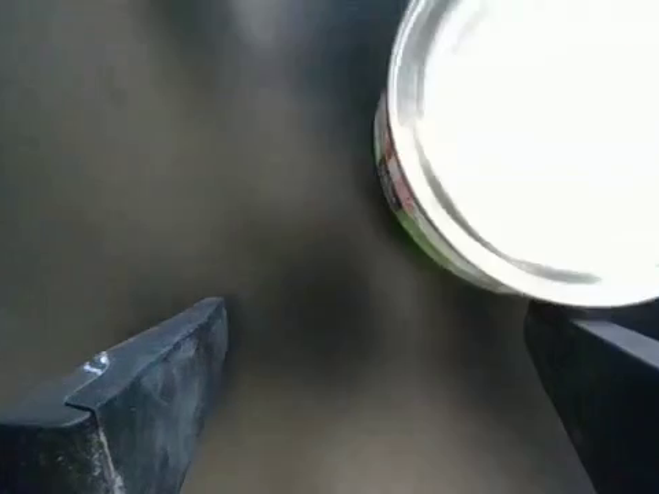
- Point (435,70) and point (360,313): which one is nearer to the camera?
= point (435,70)
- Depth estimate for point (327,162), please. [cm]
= 12.2
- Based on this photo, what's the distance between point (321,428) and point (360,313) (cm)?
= 3.2
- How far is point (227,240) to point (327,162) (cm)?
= 3.4
